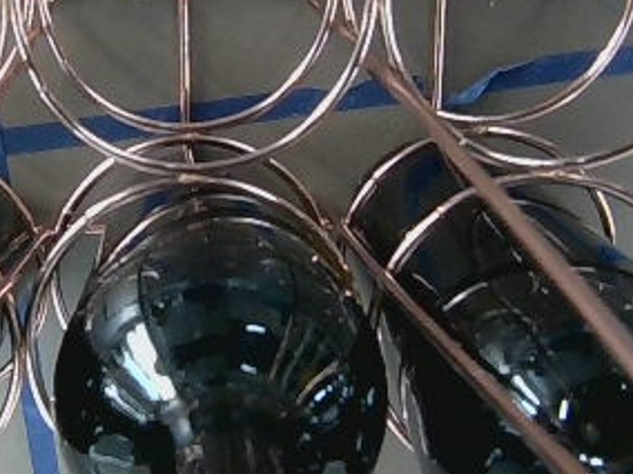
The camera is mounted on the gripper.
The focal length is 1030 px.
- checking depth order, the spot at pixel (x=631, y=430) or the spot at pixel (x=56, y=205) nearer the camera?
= spot at pixel (x=631, y=430)
